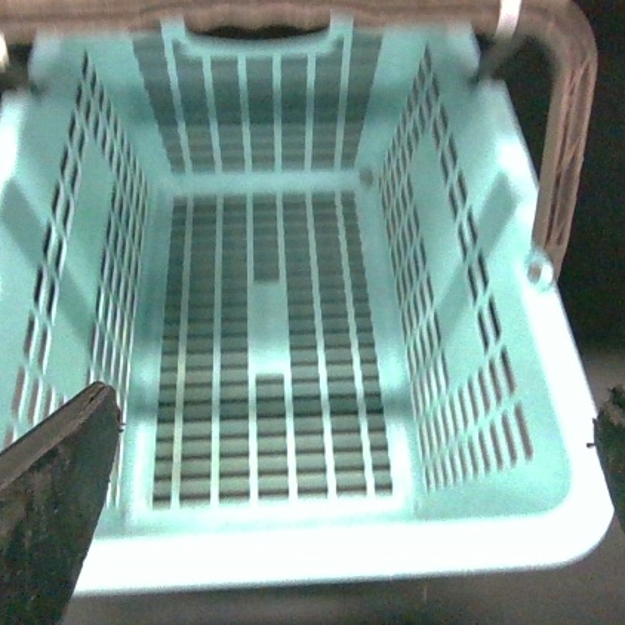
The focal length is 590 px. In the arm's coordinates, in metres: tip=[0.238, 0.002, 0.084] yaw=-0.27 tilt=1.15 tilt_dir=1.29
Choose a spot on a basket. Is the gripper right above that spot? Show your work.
Basket: at (270, 299)
Going straight down, the gripper lands at: (303, 561)
Offset right in the image ~ -0.020 m
Offset up in the image ~ 0.225 m
Image right, in the arm's axes = (cos(yaw), sin(yaw)) = (cos(-0.27), sin(-0.27)) = (0.964, -0.267)
Image up, in the arm's axes = (-sin(yaw), cos(yaw)) = (0.267, 0.964)
Move = offset right * image right + offset up * image up = -0.020 * (0.964, -0.267) + 0.225 * (0.267, 0.964) = (0.041, 0.222) m
New position = tip + move = (0.238, 0.002) + (0.041, 0.222) = (0.279, 0.224) m
Distance to move = sqrt(0.041**2 + 0.222**2) = 0.226 m
Lined up (within 0.02 m)? 0.226 >= 0.02, so no
